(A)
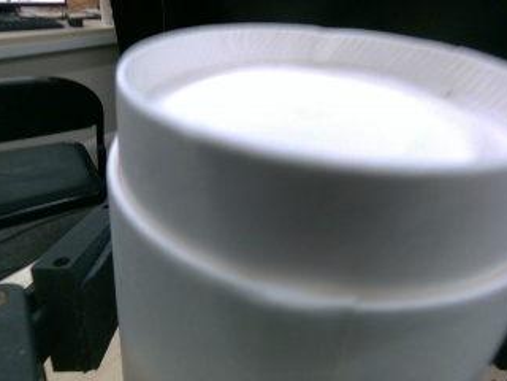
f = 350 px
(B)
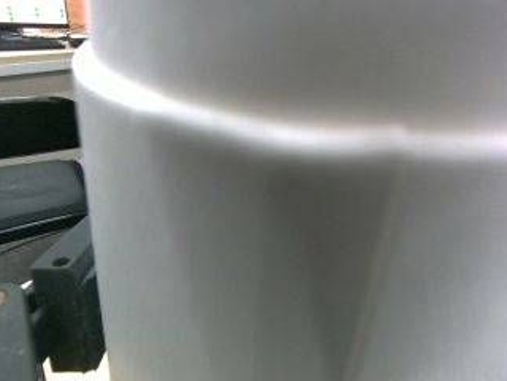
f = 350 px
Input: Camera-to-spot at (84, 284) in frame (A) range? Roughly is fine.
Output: The camera is 7 centimeters from the spot at (84, 284) in frame (A).
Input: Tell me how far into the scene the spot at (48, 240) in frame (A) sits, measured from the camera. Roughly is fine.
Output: Somewhere near 145 centimeters.
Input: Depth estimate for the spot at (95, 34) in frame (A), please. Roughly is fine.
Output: It's roughly 147 centimeters from the lens.
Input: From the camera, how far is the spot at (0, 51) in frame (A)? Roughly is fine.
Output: Approximately 120 centimeters.
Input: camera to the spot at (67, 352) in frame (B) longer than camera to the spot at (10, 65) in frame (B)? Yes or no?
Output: No
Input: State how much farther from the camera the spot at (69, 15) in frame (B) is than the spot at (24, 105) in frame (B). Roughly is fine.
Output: Close to 82 centimeters.
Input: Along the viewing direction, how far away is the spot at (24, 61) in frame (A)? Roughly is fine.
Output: I'd say 129 centimeters.
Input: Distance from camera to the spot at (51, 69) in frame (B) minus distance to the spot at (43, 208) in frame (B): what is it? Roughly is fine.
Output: 37 centimeters farther.
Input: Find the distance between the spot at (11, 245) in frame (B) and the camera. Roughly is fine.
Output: Roughly 145 centimeters.
